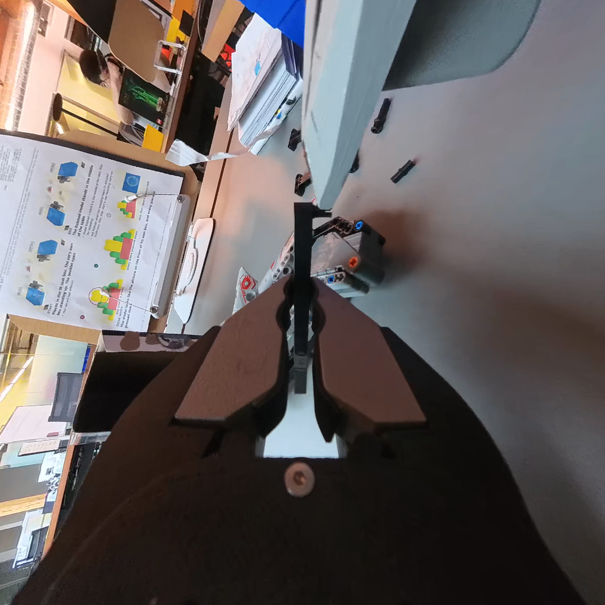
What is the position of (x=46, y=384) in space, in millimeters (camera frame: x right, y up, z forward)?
(-4692, -1500, 4658)

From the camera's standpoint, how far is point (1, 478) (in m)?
4.474

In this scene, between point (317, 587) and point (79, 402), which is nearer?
point (317, 587)

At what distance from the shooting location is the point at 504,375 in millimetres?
113

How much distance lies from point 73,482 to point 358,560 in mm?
2444

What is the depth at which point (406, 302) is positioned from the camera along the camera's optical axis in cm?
15.6

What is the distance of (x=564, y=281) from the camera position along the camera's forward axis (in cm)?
10.3

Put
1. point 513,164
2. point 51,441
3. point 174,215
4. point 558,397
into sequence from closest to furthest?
point 558,397 < point 513,164 < point 174,215 < point 51,441

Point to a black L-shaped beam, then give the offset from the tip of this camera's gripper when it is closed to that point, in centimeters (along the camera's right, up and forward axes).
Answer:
(301, 249), offset (0.0, 1.0, -3.3)

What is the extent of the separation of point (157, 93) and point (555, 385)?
219.6 centimetres

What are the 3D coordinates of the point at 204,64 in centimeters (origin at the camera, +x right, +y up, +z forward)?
(-62.7, 151.7, 161.7)

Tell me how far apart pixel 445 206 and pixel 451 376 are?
0.315 feet

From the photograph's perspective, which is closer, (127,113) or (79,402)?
(79,402)

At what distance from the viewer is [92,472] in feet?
0.178

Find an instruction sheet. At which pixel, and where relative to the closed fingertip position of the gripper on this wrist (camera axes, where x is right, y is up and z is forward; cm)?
(82,229), offset (-36.1, 10.5, 26.4)

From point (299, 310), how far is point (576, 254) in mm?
118

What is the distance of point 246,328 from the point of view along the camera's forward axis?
9.4cm

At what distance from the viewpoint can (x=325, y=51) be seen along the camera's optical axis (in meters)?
0.065

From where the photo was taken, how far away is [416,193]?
16.4cm
